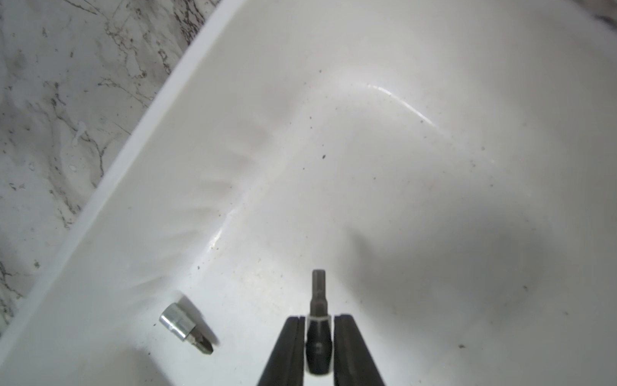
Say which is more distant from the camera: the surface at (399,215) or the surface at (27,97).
surface at (27,97)
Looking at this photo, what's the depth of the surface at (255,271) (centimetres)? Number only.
13.9
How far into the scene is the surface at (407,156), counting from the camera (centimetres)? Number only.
12.1
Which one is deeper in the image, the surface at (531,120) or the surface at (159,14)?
surface at (159,14)
